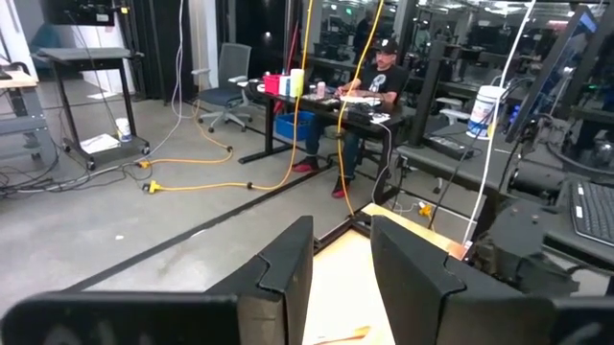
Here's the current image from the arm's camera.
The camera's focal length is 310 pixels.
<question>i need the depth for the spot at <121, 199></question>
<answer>It's about 249.3 centimeters away.</answer>
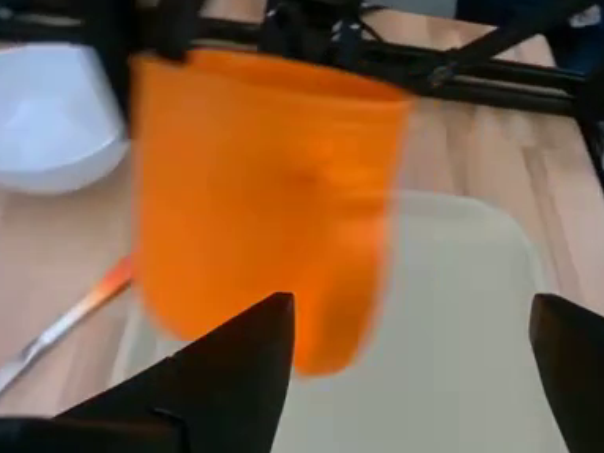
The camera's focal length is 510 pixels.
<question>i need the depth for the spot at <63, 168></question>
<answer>It's about 43.4 centimeters away.</answer>
